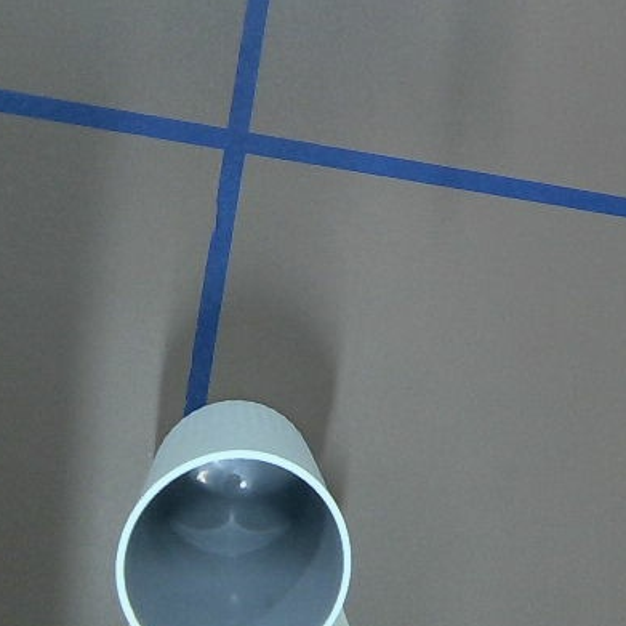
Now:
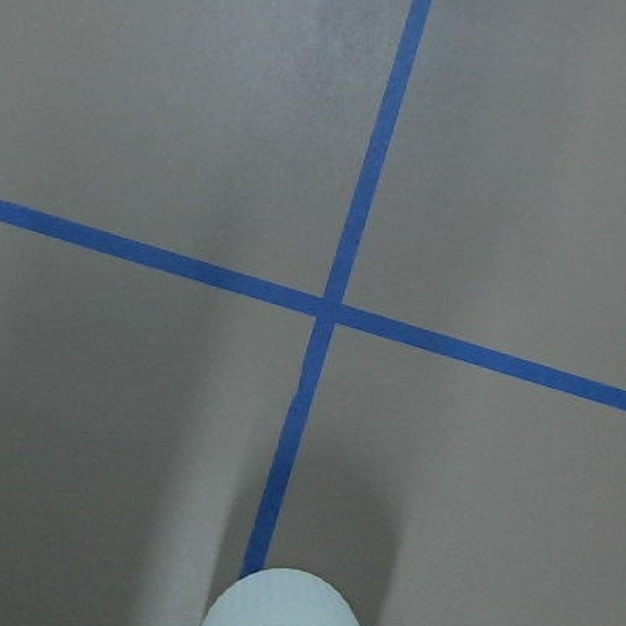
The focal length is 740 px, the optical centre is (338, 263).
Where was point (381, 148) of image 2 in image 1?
out of view
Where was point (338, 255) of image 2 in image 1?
[237, 79]
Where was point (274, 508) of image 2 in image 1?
[208, 346]
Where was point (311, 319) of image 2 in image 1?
[219, 152]
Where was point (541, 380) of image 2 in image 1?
[465, 185]
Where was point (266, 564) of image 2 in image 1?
[209, 399]
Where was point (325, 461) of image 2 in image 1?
[254, 294]
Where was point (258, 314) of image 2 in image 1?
[161, 153]
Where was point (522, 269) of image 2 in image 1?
[435, 72]
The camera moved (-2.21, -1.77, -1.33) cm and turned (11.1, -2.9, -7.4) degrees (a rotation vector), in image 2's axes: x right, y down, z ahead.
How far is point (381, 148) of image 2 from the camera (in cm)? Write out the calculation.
In image 1: out of view, so can't triangulate
Depth ≈ 37.3 cm
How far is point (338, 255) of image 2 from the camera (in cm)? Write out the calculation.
In image 1: (237, 79)
Lens distortion: small
Without the rotation = (237, 79) rotated by (-11.1, 2.9, 7.4) degrees = (292, 218)
Parallax in x = 292 − 338 = -46 px
Pixels from centre = 292 − 338 = -46 px
Depth = (focal length × move right − pixels from centre × move ahead) / parallax = (740 × (-2.21) − (-46) × (-1.33)) / (-46) = (-1635.4 − 61.18) / (-46) = -1696.58 / (-46) = 36.9 cm
